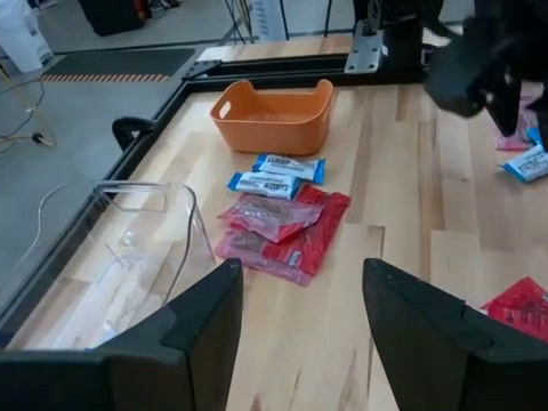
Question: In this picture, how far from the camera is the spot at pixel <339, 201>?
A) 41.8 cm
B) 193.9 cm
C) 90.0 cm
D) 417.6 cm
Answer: A

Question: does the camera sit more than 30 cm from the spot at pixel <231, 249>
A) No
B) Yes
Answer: B

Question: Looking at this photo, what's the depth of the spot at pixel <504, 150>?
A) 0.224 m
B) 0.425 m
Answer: B

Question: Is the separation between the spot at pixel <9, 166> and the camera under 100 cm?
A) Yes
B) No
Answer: B

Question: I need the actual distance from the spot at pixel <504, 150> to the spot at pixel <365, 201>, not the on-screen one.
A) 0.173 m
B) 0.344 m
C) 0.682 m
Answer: A

